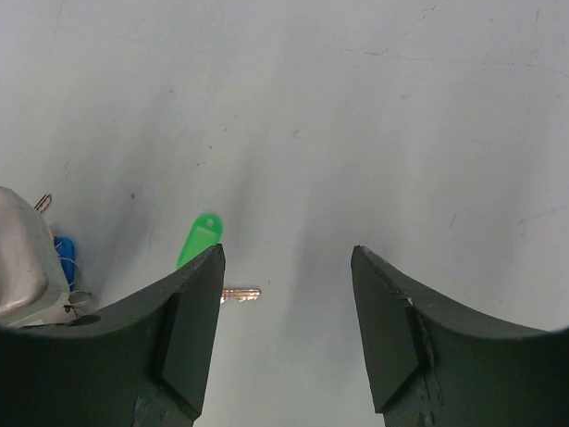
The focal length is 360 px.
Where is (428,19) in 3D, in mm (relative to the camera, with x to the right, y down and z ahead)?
(101, -136, 250)

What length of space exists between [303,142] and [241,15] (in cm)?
12.0

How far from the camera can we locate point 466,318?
76 millimetres

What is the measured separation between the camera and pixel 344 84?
255 millimetres

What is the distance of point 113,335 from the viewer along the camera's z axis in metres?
0.062

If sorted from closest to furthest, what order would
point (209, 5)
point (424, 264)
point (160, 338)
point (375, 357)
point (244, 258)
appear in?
point (160, 338)
point (375, 357)
point (424, 264)
point (244, 258)
point (209, 5)

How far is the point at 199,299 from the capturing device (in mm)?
110

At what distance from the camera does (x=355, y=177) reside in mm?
242

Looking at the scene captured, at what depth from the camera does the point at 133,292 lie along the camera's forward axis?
10.39 inches

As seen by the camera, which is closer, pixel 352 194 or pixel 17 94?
pixel 352 194

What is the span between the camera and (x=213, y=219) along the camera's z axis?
10.17 inches

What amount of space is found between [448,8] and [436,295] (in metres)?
0.239

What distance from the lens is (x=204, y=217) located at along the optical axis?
260mm

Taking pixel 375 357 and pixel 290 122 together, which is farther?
pixel 290 122

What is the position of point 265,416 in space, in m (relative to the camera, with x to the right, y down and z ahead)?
(-0.012, 0.129, 0.229)

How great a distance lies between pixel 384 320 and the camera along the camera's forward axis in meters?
0.098

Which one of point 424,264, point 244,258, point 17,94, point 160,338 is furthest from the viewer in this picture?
point 17,94

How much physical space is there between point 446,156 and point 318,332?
140 mm

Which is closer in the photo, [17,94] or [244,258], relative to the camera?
[244,258]

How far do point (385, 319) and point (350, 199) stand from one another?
0.149 meters

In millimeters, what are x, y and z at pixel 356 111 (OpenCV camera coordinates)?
(50, -71, 250)

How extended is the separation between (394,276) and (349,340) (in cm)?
13.4

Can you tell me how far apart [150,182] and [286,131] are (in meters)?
0.110
